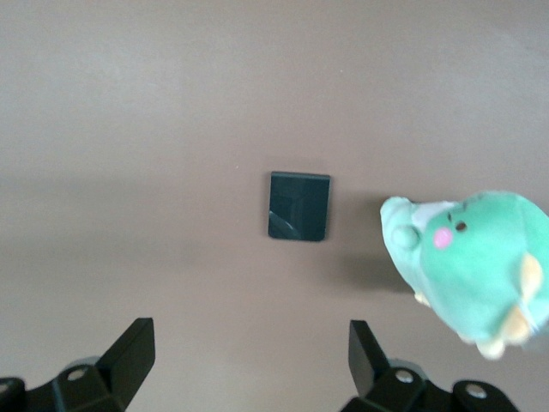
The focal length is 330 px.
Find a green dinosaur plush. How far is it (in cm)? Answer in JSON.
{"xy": [472, 257], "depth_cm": 24.7}
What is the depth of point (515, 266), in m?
0.234
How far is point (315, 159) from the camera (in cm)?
40.5
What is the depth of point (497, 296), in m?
0.239
